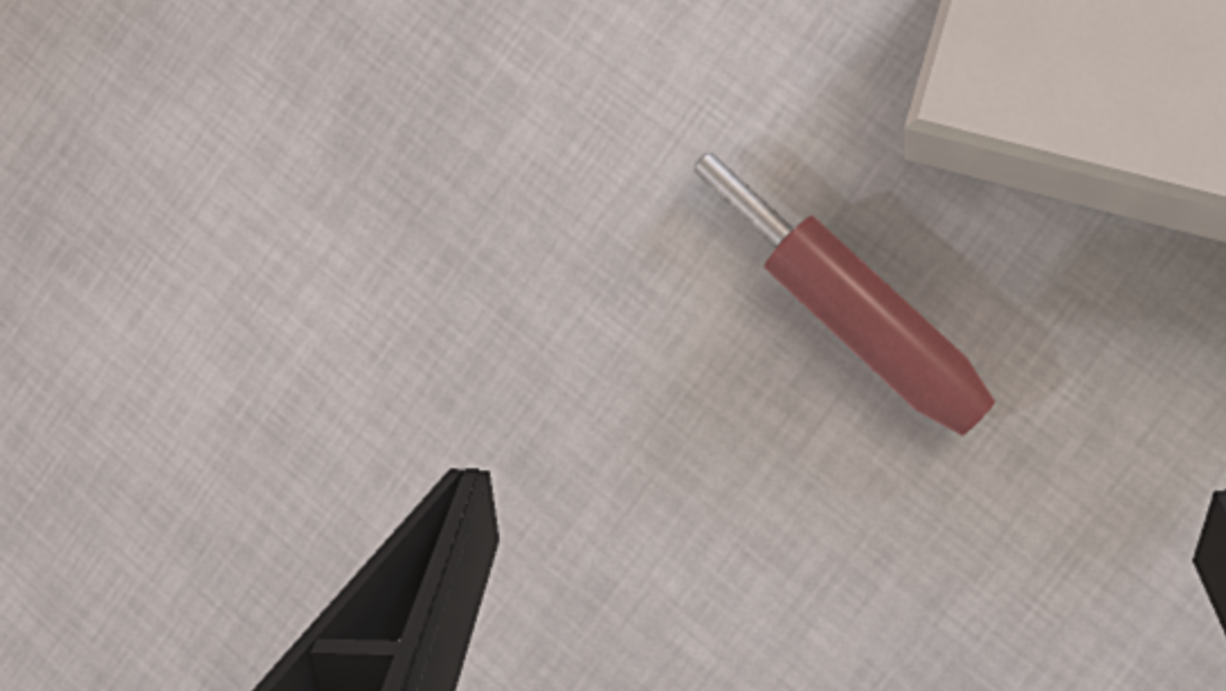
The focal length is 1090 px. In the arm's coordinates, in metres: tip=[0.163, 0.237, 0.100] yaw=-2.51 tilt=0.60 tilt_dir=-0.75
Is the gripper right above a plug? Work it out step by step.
Plug: at (860, 309)
Going straight down, the gripper lands at: (860, 465)
Gap right in the picture ~ -0.001 m
Gap up in the picture ~ 0.023 m
Picture right, in the arm's axes = (cos(yaw), sin(yaw)) = (cos(-2.51), sin(-2.51)) = (-0.807, -0.590)
Picture up, in the arm's axes = (-sin(yaw), cos(yaw)) = (0.590, -0.807)
Move = gap right * picture right + gap up * picture up = -0.001 * (-0.807, -0.590) + 0.023 * (0.590, -0.807) = (0.014, -0.018) m
New position = tip + move = (0.163, 0.237) + (0.014, -0.018) = (0.177, 0.219) m
Length of the move = sqrt(0.014**2 + (-0.018)**2) = 0.023 m
Lined up (within 0.02 m)? 0.023 >= 0.02, so no
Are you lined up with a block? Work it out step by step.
Block: at (1191, 77)
Going straight down, the gripper lands at: (860, 465)
Gap right in the picture ~ 0.039 m
Gap up in the picture ~ 0.050 m
Picture right, in the arm's axes = (cos(yaw), sin(yaw)) = (cos(-2.51), sin(-2.51)) = (-0.807, -0.590)
Picture up, in the arm's axes = (-sin(yaw), cos(yaw)) = (0.590, -0.807)
Move = gap right * picture right + gap up * picture up = 0.039 * (-0.807, -0.590) + 0.050 * (0.590, -0.807) = (-0.002, -0.063) m
New position = tip + move = (0.163, 0.237) + (-0.002, -0.063) = (0.161, 0.174) m
Length of the move = sqrt((-0.002)**2 + (-0.063)**2) = 0.063 m
Lined up (within 0.02 m)? 0.063 >= 0.02, so no
